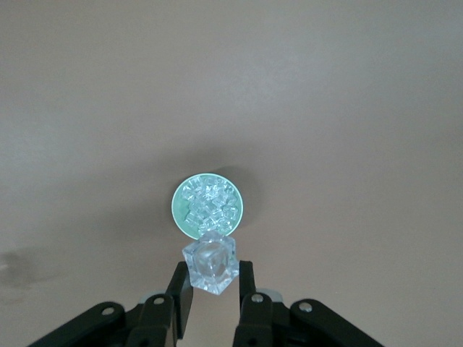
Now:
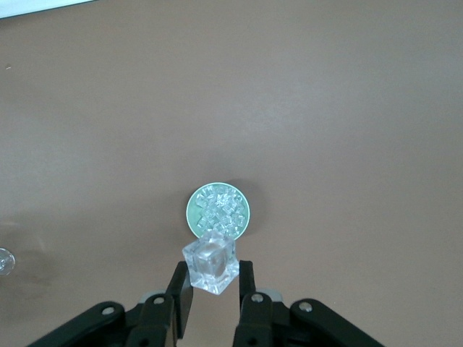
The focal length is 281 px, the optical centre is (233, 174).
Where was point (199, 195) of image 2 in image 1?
[185, 187]
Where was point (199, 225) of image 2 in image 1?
[187, 220]
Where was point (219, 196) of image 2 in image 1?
[208, 188]
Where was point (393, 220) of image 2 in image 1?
[400, 205]
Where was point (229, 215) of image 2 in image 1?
[220, 208]
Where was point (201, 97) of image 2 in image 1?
[181, 73]
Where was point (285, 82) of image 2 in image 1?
[279, 52]
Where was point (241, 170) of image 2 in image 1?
[232, 157]
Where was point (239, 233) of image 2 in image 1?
[231, 227]
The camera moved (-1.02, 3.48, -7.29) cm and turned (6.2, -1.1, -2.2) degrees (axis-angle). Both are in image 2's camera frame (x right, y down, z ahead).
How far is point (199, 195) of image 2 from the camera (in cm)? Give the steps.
Match in image 1: (185, 187)
Lens distortion: small
With the camera's turn undone = (185, 187) rotated by (-6.2, 1.1, 2.2) degrees = (189, 216)
Disparity in y = 216 - 195 = 21 px
Pixels from centre = 216 - 174 = 42 px
Depth = (focal length × move down - pixels from centre × move ahead) / disparity = (281 × 3.48 - 42 × (-7.29)) / 21 = (977.88 - (-306.18)) / 21 = 1284.06 / 21 = 61.1 cm
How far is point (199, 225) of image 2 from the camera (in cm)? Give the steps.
Match in image 1: (187, 220)
Lens distortion: small
With the camera's turn undone = (187, 220) rotated by (-6.2, 1.1, 2.2) degrees = (189, 250)
Disparity in y = 250 - 225 = 25 px
Pixels from centre = 250 - 174 = 76 px
Depth = (focal length × move down - pixels from centre × move ahead) / disparity = (281 × 3.48 - 76 × (-7.29)) / 25 = (977.88 - (-554.04)) / 25 = 1531.92 / 25 = 61.3 cm
